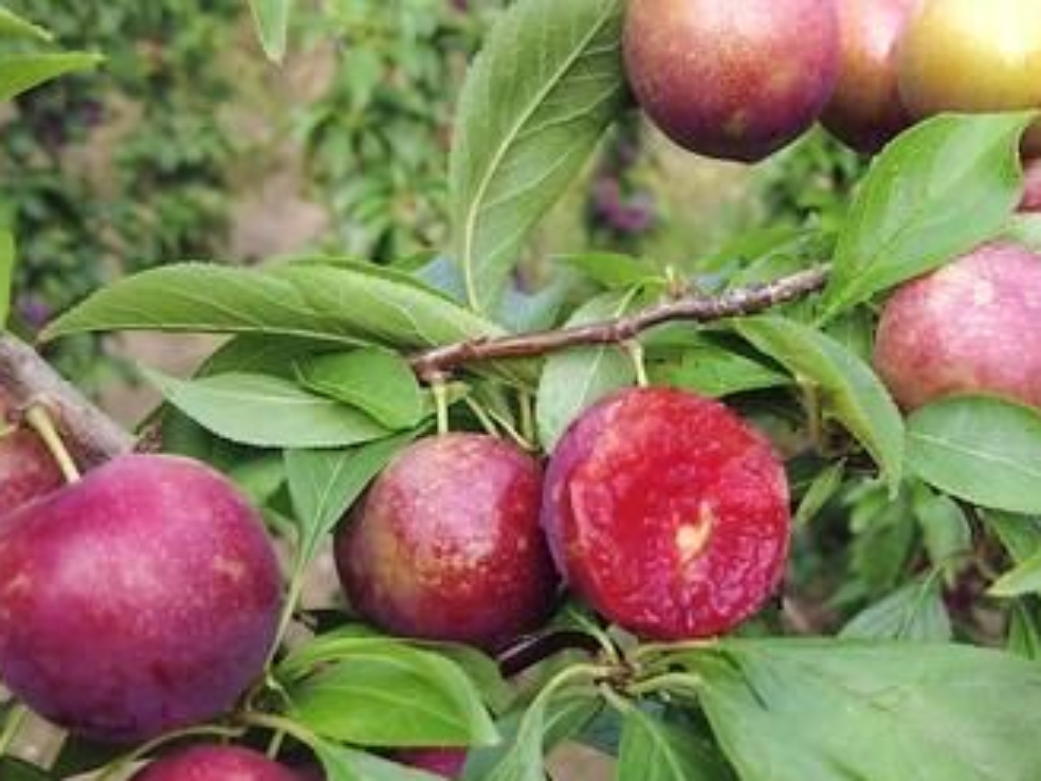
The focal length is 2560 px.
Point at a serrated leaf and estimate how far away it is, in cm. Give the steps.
Location: (268, 411)
Endpoints: (147, 379), (388, 433)
Size in the image = √((388 − 147)² + (433 − 379)²) = 247 px
Real size ≈ 4.5 cm
Distance = focal length × real size ÷ size in the image = 2560 × 4.5 ÷ 247 = 46.6 cm
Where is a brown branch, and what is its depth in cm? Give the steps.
Location: (623, 325)
Endpoints: (414, 369), (826, 280)
Size in the image = √((826 − 414)² + (369 − 280)²) = 422 px
Real size ≈ 7.9 cm
Distance = focal length × real size ÷ size in the image = 2560 × 7.9 ÷ 422 = 47.9 cm
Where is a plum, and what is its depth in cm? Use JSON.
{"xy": [128, 598], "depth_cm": 40.8}
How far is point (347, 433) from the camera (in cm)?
46.3
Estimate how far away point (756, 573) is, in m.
0.450
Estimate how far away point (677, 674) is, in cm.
44.1
